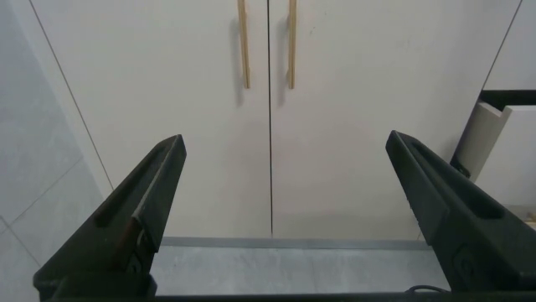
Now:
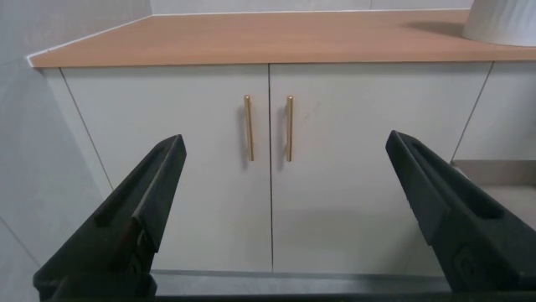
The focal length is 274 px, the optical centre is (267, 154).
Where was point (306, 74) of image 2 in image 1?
out of view
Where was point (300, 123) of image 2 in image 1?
[304, 41]
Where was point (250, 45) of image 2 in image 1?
out of view
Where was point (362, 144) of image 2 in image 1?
[376, 69]
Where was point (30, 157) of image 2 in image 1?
out of view
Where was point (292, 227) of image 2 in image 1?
[295, 182]
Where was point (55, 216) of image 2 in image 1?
[16, 151]
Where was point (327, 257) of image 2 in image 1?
[333, 219]
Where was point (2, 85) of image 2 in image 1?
out of view
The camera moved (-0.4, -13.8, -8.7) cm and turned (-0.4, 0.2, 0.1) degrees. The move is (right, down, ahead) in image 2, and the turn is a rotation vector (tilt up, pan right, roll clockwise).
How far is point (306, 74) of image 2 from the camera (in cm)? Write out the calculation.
Match in image 1: out of view, so can't triangulate
Depth ≈ 50.0 cm
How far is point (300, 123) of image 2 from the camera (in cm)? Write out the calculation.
Match in image 1: (304, 41)
Lens distortion: small
With the camera's turn undone = (304, 41) rotated by (0.4, -0.2, -0.1) degrees = (303, 39)
Parallax in y = 39 − 123 = -84 px
Pixels from centre = 39 − 154 = -115 px
Depth = (focal length × move down − pixels from centre × move ahead) / parallax = (274 × (-13.8) − (-115) × (-8.7)) / (-84) = (-3781.2 − 1000.5) / (-84) = -4781.7 / (-84) = 56.9 cm
